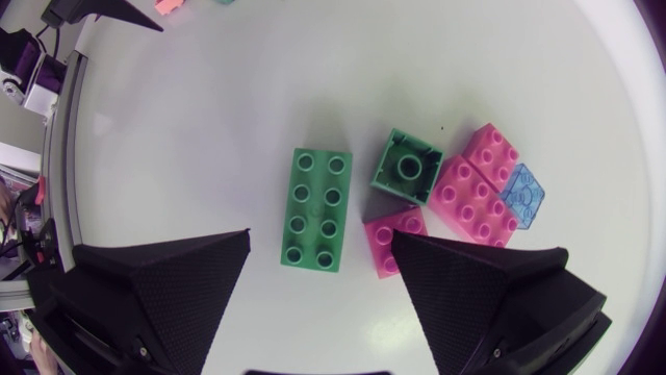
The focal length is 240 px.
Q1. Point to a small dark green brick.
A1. (x=406, y=168)

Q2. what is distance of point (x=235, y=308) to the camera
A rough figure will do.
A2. about 5 inches

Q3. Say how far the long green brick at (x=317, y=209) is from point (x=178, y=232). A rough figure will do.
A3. about 4 inches

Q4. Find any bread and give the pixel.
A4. I can't tell, because I don't see any bread.

